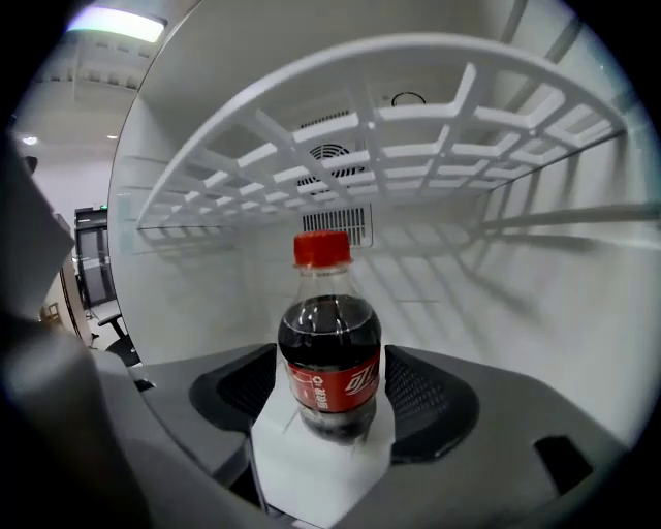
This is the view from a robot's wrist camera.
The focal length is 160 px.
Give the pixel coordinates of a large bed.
Not visible
What's the range from the camera to the spot at pixel (244, 254)? No need to be exact.
Around 0.26 metres
Do you have the cola bottle in sight? Answer yes or no.
Yes
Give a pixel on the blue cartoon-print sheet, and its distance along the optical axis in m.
Can't see any blue cartoon-print sheet
Please determine whether the spot at pixel (211, 321) is closer to the camera than the spot at pixel (308, 325). Answer yes or no.
No
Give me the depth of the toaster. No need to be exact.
Toaster not visible
